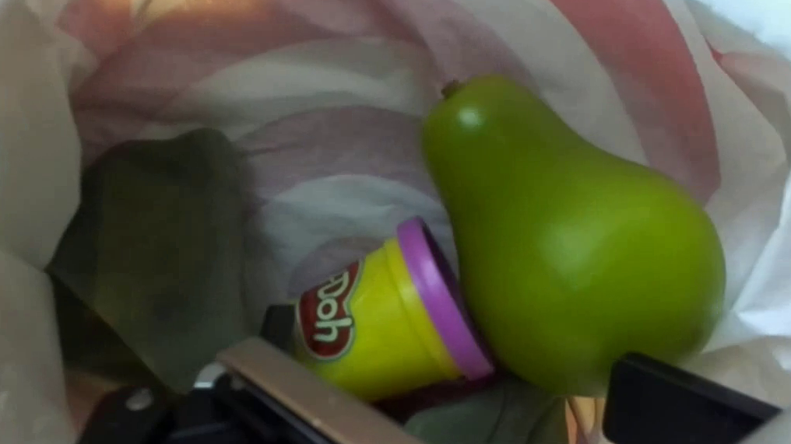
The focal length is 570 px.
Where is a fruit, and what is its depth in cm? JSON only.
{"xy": [592, 260], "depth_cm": 12.8}
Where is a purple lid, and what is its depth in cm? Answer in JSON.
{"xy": [432, 275], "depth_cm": 14.4}
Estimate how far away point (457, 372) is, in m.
0.149
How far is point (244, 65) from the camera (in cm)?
18.1
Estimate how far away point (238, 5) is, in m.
0.176
